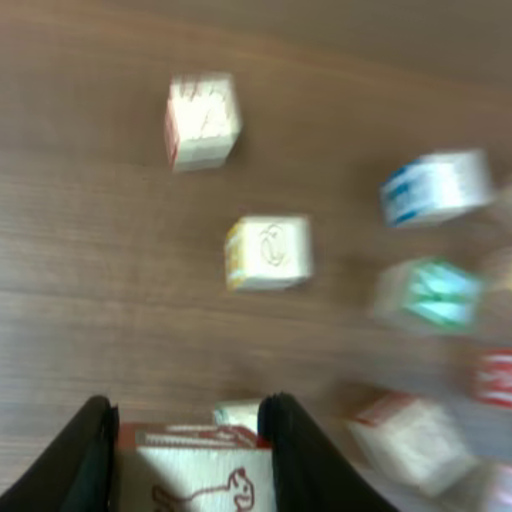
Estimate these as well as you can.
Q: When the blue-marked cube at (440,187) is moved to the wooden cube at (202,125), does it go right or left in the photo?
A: left
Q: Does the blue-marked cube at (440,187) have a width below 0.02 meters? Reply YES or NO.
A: NO
